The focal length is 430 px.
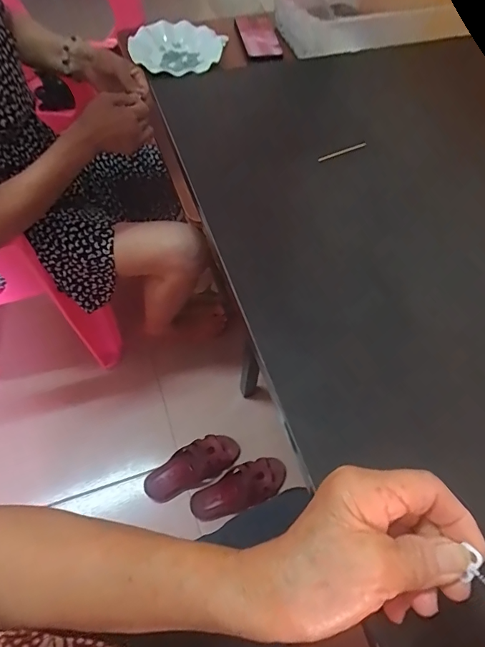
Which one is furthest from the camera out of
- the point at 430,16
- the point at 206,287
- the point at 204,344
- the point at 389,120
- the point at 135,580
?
the point at 206,287

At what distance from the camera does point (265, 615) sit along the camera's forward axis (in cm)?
20.3

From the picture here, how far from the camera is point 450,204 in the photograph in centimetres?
48.6

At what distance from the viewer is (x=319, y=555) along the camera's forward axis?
0.664 ft

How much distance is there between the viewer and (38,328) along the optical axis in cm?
107.1

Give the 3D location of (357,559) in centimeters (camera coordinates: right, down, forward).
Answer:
(5.3, 10.9, 19.9)

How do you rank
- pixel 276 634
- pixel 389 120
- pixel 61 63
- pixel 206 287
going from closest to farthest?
pixel 276 634 → pixel 389 120 → pixel 61 63 → pixel 206 287

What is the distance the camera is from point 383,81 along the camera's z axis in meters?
0.549

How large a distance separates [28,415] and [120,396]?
26.7 centimetres

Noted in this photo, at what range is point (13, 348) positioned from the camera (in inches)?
44.09

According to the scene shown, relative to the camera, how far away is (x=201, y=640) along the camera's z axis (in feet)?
1.184

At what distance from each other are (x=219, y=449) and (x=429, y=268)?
2.228ft

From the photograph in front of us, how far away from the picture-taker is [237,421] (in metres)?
1.134

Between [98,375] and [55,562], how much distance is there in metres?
0.913

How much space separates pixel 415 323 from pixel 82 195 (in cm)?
72.4

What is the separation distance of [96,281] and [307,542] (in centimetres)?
72.3

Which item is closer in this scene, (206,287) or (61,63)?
(61,63)

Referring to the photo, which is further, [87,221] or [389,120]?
[87,221]

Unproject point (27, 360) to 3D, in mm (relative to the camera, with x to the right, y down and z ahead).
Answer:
(-572, 98, 1150)

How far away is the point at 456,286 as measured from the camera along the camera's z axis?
51.5cm

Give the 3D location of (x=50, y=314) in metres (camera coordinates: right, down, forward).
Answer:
(-0.463, -0.022, 1.042)

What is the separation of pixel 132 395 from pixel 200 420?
0.188 metres
